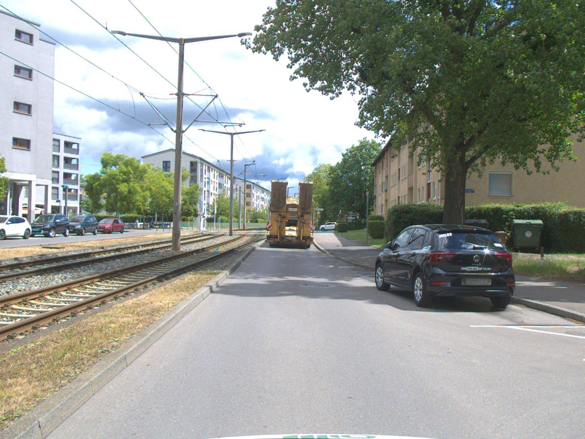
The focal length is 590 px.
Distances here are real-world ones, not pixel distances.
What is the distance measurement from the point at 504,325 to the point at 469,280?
149 cm

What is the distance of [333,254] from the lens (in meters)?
26.6

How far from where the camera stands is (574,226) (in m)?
25.9

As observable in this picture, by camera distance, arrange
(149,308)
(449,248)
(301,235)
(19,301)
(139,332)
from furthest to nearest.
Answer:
(301,235)
(19,301)
(449,248)
(149,308)
(139,332)

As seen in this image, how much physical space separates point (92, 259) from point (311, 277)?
37.3ft

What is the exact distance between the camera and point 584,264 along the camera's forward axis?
19.4 meters

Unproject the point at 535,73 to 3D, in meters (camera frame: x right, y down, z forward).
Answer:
(7.11, -4.06, 17.18)

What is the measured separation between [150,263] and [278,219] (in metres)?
11.2

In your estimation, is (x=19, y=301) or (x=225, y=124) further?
(x=225, y=124)

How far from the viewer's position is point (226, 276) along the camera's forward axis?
14763mm

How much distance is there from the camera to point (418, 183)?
4824 cm

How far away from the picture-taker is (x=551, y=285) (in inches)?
526

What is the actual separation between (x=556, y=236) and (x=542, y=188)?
7844mm

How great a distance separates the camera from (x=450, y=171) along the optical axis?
24.2 m

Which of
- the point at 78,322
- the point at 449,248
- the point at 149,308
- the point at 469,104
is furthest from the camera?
the point at 469,104

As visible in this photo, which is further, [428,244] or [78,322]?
[428,244]

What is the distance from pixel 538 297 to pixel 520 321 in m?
2.33

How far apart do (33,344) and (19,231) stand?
34627 mm

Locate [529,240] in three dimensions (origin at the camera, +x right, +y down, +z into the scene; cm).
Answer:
(1088, 92, 2697)

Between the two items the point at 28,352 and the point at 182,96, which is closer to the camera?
the point at 28,352

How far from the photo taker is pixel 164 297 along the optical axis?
10706 mm

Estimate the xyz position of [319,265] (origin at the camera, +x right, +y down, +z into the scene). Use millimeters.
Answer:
(953, 1544, 20777)

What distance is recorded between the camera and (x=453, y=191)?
2417 cm
